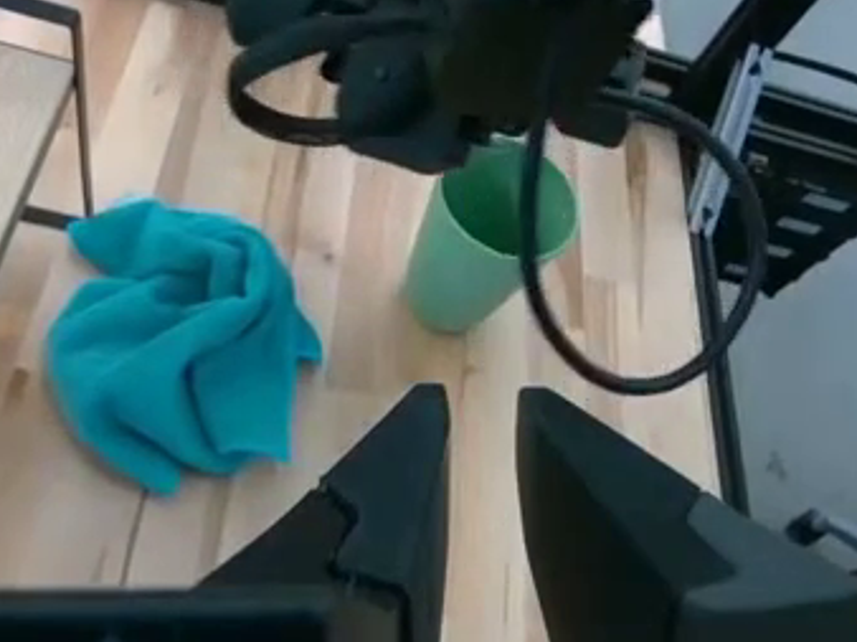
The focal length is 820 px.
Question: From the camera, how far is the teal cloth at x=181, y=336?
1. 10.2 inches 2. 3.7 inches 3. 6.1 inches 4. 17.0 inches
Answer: 4

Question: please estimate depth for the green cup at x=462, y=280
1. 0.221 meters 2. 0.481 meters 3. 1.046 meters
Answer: 2

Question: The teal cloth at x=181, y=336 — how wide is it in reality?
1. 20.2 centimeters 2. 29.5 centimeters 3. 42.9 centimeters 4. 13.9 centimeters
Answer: 4

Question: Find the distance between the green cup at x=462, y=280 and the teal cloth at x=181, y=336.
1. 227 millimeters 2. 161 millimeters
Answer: 2

